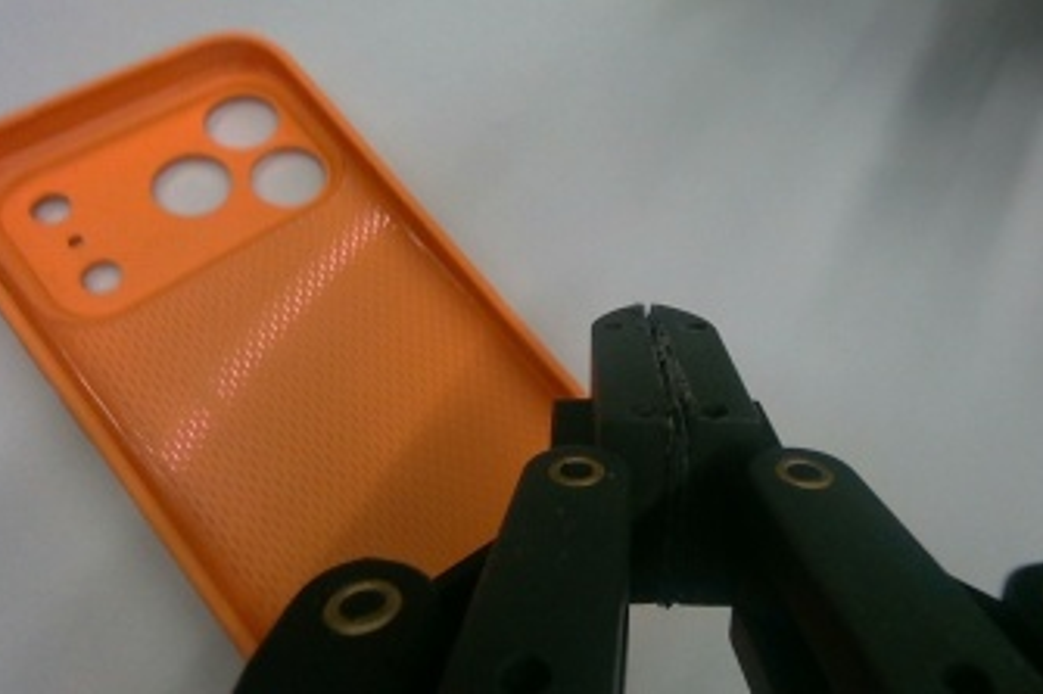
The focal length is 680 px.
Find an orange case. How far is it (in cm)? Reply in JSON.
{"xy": [306, 381], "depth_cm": 13.7}
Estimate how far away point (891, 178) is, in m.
0.193
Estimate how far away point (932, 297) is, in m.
0.177
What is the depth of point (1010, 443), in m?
0.162
